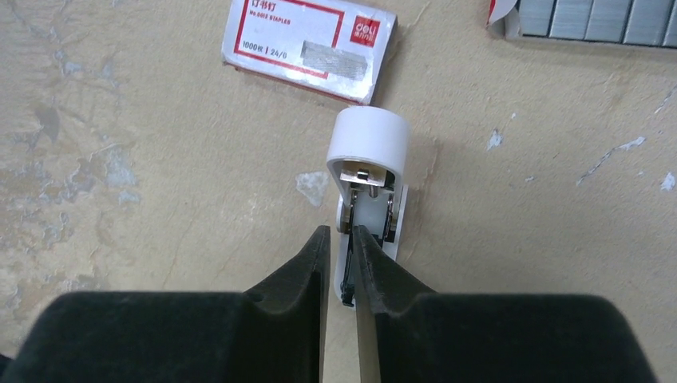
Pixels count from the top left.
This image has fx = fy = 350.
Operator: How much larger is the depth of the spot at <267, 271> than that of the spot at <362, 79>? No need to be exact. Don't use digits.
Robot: Four centimetres.
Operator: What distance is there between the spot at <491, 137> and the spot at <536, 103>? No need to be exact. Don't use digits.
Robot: Two centimetres.
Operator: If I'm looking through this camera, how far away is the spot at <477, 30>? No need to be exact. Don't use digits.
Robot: Fourteen centimetres.
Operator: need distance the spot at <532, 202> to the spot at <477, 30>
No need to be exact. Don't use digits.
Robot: Eight centimetres.
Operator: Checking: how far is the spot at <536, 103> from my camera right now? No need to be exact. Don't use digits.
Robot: Fifteen centimetres.
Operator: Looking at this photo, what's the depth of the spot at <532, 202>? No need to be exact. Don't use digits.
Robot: Fifteen centimetres.
